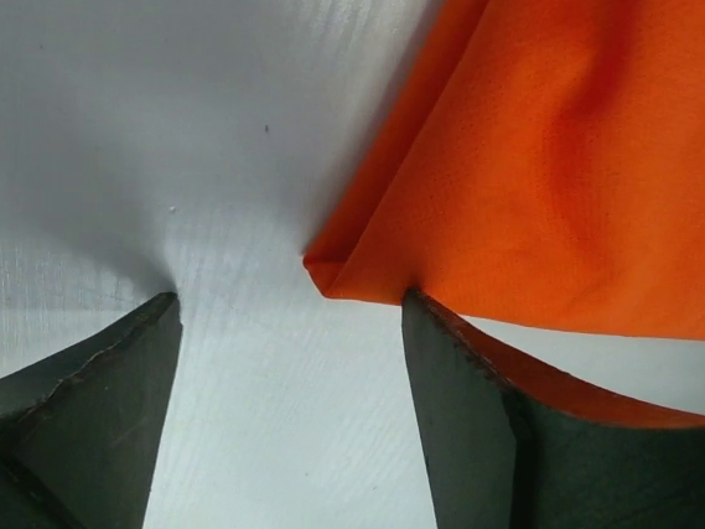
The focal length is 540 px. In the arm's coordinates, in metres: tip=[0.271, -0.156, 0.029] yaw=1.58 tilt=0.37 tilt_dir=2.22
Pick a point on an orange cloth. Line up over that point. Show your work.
Orange cloth: at (581, 193)
Spot straight below the gripper: (274, 259)
Error right in the image ≈ 0.083 m
Error up in the image ≈ 0.022 m
Image right, in the arm's axes = (cos(yaw), sin(yaw)) = (cos(1.58), sin(1.58)) = (-0.009, 1.000)
Image up, in the arm's axes = (-sin(yaw), cos(yaw)) = (-1.000, -0.009)
Move = error right × image right + error up × image up = 0.083 × (-0.009, 1.000) + 0.022 × (-1.000, -0.009) = (-0.023, 0.083) m
Goal = tip + move = (0.271, -0.156) + (-0.023, 0.083) = (0.248, -0.073) m
Length of the move = √((-0.023)² + 0.083²) = 0.086 m
Lined up before the move (within 0.02 m)? 0.086 ≥ 0.02, so no
